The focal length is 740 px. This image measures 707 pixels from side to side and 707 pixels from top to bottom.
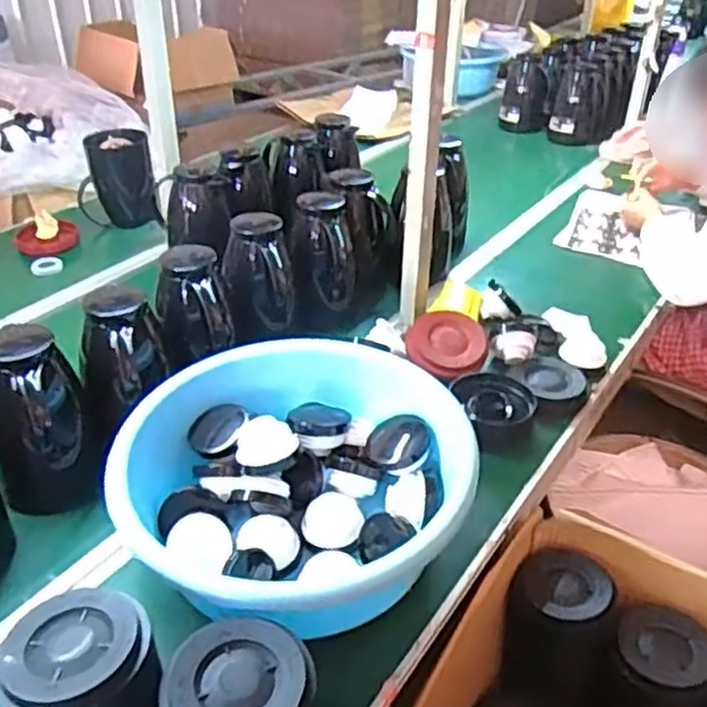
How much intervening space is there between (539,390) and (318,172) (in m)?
0.612

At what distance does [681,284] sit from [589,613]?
68.8 centimetres

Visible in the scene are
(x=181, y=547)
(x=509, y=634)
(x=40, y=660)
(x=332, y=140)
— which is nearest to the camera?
(x=40, y=660)

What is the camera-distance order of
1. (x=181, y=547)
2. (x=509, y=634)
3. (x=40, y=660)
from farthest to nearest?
(x=509, y=634)
(x=181, y=547)
(x=40, y=660)

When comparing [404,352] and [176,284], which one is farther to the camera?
[404,352]

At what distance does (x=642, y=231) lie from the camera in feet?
4.689

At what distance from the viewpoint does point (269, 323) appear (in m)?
1.092

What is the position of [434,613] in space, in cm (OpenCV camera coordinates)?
(8.3, 26.9, 77.1)

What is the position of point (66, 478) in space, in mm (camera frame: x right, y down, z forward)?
(-321, 140, 834)

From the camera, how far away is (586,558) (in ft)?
2.981

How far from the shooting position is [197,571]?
0.776 metres

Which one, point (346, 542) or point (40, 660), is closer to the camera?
point (40, 660)

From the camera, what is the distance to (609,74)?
1917mm

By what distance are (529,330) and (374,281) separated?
29.2 centimetres

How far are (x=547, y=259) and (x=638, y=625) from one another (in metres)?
0.738

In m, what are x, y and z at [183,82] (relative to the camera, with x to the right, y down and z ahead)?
(-0.565, -0.901, 2.475)

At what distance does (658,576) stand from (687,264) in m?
0.647

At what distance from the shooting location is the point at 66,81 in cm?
156.3

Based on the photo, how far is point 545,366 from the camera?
1090mm

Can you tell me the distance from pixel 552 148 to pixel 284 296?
114.2 centimetres

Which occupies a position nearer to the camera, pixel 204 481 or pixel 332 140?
pixel 204 481

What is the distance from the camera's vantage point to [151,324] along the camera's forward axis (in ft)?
2.942

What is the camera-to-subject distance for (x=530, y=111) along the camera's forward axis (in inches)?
75.92
